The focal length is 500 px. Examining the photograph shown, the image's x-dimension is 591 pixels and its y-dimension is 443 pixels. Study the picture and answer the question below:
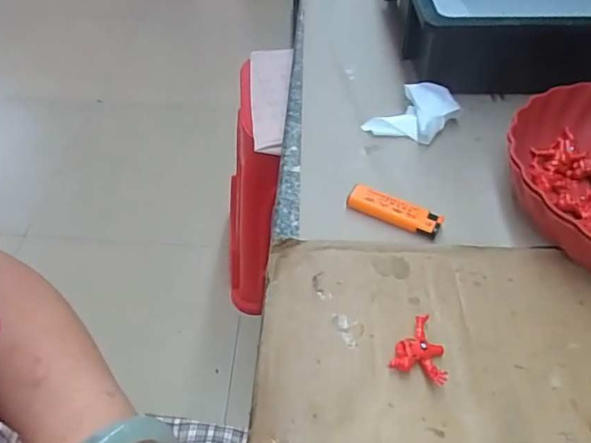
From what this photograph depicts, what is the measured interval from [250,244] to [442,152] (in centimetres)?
73.4

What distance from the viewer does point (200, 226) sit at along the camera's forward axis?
2.132m

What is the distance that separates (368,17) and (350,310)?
2.655 ft

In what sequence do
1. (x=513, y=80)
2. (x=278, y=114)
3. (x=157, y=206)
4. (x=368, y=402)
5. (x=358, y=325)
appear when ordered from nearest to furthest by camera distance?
(x=368, y=402), (x=358, y=325), (x=513, y=80), (x=278, y=114), (x=157, y=206)

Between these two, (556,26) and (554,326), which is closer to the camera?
(554,326)

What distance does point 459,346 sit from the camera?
0.345m

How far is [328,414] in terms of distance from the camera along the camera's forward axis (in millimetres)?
311

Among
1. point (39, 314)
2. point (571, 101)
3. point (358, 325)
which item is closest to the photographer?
point (39, 314)

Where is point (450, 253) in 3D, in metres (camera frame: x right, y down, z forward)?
(0.124, 0.025, 0.397)

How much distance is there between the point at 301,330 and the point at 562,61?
0.441 metres

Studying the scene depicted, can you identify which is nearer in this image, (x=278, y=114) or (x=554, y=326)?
(x=554, y=326)

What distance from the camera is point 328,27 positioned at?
1081 mm

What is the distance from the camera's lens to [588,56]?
1.791 feet

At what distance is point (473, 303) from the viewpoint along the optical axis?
0.369 metres

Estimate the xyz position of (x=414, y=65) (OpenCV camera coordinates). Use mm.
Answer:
(142, -187, 595)

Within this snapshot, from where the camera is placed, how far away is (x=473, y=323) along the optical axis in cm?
35.8

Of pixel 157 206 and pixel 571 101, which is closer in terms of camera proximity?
pixel 571 101

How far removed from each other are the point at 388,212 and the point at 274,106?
0.609m

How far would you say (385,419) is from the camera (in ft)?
1.019

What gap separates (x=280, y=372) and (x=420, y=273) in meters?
0.133

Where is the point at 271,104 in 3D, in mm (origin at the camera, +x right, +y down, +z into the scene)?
(-48, -235, 995)

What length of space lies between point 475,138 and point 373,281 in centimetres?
21.3

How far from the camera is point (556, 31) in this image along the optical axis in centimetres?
50.5
